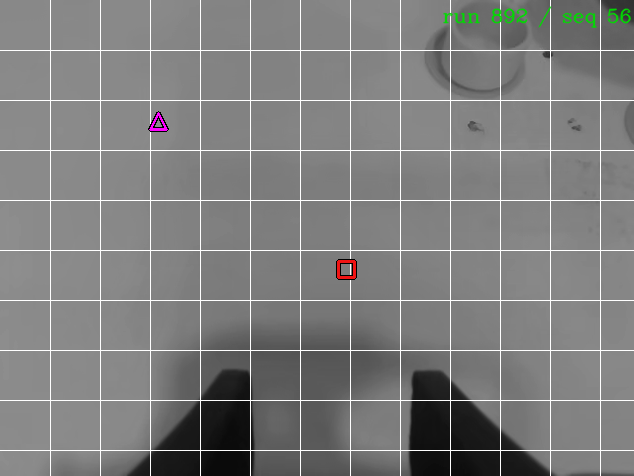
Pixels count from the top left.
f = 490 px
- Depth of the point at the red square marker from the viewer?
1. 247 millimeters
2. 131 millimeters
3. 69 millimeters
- 1
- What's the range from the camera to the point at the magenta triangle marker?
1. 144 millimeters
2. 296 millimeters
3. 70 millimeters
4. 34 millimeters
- 2
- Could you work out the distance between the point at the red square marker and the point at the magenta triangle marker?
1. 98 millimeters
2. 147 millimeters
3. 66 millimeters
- 2
